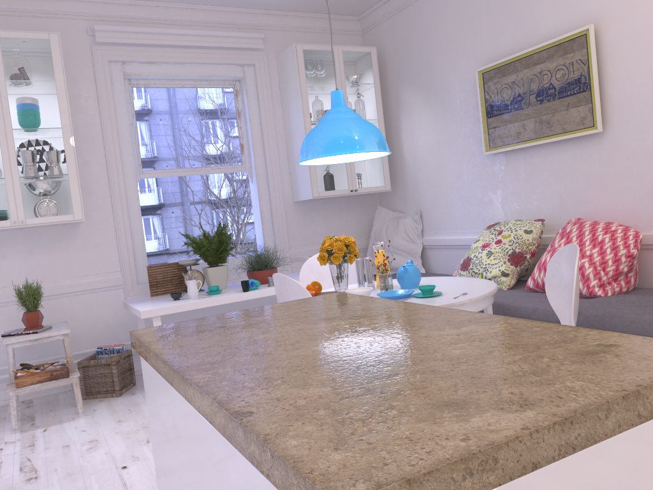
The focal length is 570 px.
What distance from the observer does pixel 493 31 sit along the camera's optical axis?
4052 mm

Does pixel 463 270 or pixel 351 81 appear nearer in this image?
pixel 463 270

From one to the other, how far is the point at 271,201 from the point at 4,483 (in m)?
3.01

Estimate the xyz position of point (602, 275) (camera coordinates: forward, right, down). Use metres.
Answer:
(3.04, 1.48, 0.16)

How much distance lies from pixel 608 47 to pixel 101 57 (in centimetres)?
358

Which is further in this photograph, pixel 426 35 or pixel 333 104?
pixel 426 35

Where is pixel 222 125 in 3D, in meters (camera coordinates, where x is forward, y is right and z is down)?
(5.00, -0.92, -1.06)

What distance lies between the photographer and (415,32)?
4809 millimetres

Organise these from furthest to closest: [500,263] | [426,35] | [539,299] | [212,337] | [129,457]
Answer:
1. [426,35]
2. [500,263]
3. [539,299]
4. [129,457]
5. [212,337]

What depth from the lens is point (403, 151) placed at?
17.0 feet

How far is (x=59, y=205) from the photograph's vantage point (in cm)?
390

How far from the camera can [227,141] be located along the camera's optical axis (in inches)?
198

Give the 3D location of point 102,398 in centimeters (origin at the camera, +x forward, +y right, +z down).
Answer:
(392, -155, 106)

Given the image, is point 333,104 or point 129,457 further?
point 333,104

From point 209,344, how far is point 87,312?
11.5 feet

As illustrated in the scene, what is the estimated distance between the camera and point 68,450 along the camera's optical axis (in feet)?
9.89

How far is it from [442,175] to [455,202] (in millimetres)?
264

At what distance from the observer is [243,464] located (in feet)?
2.43

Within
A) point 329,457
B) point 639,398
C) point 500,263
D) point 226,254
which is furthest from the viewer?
point 226,254

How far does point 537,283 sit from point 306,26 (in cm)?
325

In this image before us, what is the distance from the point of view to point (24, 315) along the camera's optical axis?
3727 mm

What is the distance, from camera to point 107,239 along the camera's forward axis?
14.5 feet

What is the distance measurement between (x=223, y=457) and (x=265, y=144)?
440 centimetres
